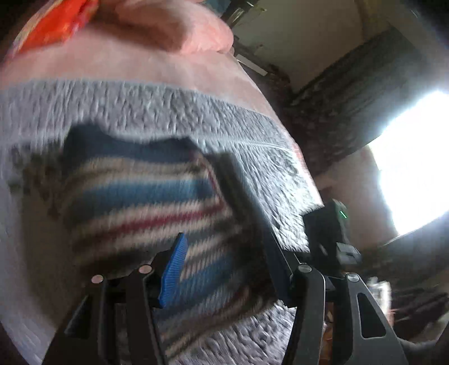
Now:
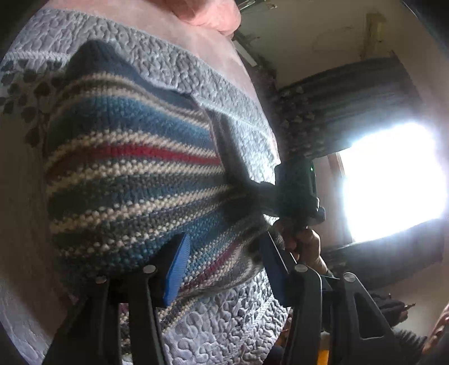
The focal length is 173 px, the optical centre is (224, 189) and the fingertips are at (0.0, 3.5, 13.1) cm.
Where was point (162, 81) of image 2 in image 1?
[158, 130]
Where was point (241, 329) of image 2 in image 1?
[263, 351]
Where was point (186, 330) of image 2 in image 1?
[201, 353]
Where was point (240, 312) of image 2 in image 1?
[262, 336]
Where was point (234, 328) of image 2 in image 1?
[254, 350]
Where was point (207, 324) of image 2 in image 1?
[224, 349]
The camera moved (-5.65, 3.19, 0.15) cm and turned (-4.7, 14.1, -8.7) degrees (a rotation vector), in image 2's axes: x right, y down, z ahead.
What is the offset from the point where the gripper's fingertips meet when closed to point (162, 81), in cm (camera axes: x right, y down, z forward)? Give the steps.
Match in image 1: (158, 130)
Lens distortion: too large to triangulate
Estimated depth ≈ 22.7 cm
Right of the camera ≈ -10.2 cm
Down from the camera ≈ -17.7 cm
From the fingertips = (right, down, depth) - fingertips = (-10.2, -17.7, 22.7) - (0.0, 3.5, 13.1) = (-10.2, -21.2, 9.6) cm
Between the fingers? no
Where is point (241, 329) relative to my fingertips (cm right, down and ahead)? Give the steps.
Match in image 1: (263, 351)
Lens distortion: significant, but it mostly cancels in the depth
Corrected for the turn = (263, 351) rotated by (4.7, -14.1, 8.7) degrees = (197, 326)
Disparity in x = 197 - 241 = -44 px
Pixels from centre = 197 - 224 = -27 px
Depth = (focal length × move right - pixels from centre × move ahead) / disparity = (173 × (-5.65) - (-27) × 0.15) / (-44) = (-977.45 - (-4.05)) / (-44) = -973.4 / (-44) = 22.1 cm
Right of the camera ≈ 2.9 cm
Down from the camera ≈ 23.6 cm
From the fingertips = (right, down, depth) - fingertips = (2.9, 23.6, 22.1) - (0.0, 3.5, 13.1) = (2.9, 20.1, 9.0) cm
Between the fingers? no
